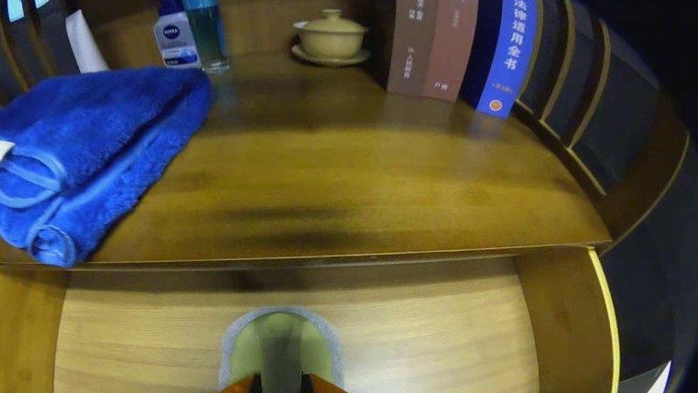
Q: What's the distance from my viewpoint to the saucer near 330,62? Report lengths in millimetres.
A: The camera is 301 mm from the saucer near 330,62.
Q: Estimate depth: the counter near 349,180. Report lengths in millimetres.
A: I'd say 184 mm.
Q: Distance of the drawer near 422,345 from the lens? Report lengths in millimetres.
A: That's 203 mm.
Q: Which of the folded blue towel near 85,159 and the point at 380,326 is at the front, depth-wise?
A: The folded blue towel near 85,159 is closer to the camera.
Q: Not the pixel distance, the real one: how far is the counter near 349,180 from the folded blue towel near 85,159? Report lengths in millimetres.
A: Best guess: 152 mm.
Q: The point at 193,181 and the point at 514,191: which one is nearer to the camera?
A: The point at 193,181 is closer to the camera.
